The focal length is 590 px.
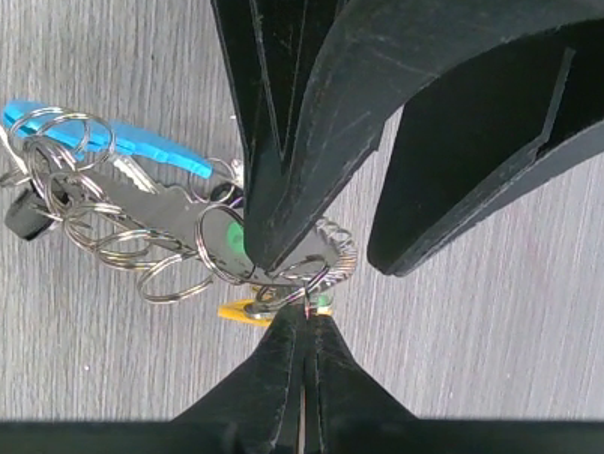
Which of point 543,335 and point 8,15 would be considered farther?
point 543,335

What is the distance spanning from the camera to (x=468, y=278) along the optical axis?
1.361 feet

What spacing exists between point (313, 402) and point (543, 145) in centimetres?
7.1

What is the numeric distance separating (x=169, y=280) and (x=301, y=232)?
17.8cm

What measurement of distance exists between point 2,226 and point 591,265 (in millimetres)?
444

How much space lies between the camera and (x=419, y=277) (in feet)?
1.28

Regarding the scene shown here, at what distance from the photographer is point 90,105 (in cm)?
26.6

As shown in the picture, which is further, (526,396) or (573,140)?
(526,396)

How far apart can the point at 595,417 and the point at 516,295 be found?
0.20 meters

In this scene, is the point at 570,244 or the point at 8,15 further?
the point at 570,244

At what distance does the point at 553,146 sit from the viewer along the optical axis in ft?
0.38

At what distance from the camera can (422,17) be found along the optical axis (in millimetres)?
69

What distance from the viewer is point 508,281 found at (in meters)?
0.44

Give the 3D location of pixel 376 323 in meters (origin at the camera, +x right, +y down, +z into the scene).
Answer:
(0.048, 0.063, 0.379)

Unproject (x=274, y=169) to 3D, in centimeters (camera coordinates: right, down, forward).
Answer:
(-0.6, -1.3, 13.5)

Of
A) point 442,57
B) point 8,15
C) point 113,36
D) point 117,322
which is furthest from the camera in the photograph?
point 117,322

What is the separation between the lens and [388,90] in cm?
9.3

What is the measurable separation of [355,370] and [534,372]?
0.43 metres

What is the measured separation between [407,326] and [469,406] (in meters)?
0.10

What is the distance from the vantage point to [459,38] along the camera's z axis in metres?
0.07

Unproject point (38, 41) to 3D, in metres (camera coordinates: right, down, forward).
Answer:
(-0.111, -0.078, 0.251)

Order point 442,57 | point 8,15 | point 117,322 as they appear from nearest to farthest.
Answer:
point 442,57
point 8,15
point 117,322

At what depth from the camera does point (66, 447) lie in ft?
0.11
